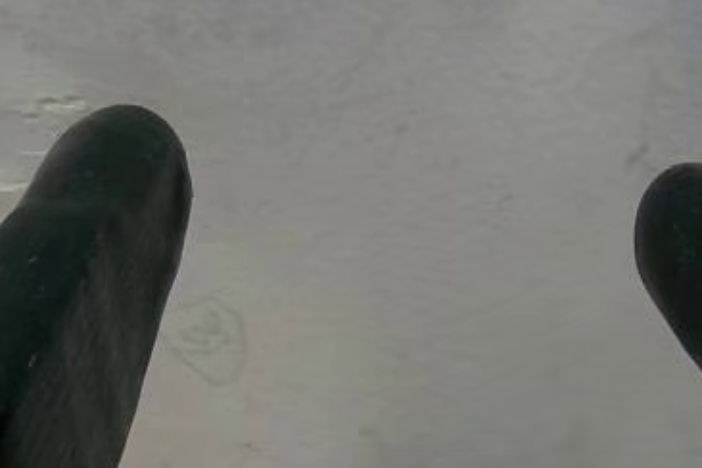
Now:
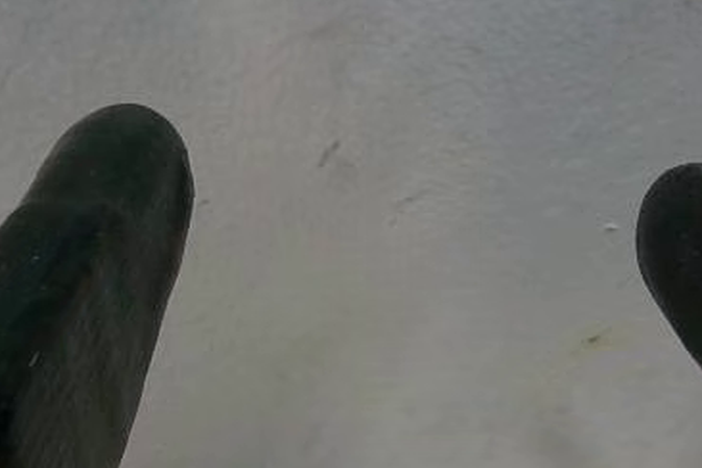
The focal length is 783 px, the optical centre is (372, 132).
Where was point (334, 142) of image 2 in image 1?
[640, 145]
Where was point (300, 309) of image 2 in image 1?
[585, 308]
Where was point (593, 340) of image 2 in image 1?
out of view
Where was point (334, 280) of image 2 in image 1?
[623, 283]
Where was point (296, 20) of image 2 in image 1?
[618, 25]
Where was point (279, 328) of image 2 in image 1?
[563, 325]
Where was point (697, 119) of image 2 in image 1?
out of view
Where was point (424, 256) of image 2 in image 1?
out of view
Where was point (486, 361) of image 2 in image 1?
out of view
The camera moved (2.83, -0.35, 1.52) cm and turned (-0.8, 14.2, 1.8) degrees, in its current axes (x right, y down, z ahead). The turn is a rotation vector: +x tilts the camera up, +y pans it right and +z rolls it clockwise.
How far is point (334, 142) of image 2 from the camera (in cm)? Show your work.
Same point in image 1: (640, 145)
Lens distortion: small
Corrected for the turn = (640, 145) rotated by (0.8, -14.2, -1.8) degrees = (436, 129)
Disparity in x = 436 - 334 = 102 px
Pixels from centre = 436 - 372 = 64 px
Depth = (focal length * move right - pixels from centre * move ahead) / disparity = (783 * 2.83 - 64 * 1.52) / 102 = (2215.89 - 97.28) / 102 = 2118.61 / 102 = 20.8 cm
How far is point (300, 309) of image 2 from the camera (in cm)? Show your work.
Same point in image 1: (585, 308)
Lens distortion: small
Corrected for the turn = (585, 308) rotated by (0.8, -14.2, -1.8) degrees = (391, 287)
Disparity in x = 391 - 300 = 91 px
Pixels from centre = 391 - 372 = 19 px
Depth = (focal length * move right - pixels from centre * move ahead) / disparity = (783 * 2.83 - 19 * 1.52) / 91 = (2215.89 - 28.88) / 91 = 2187.01 / 91 = 24.0 cm
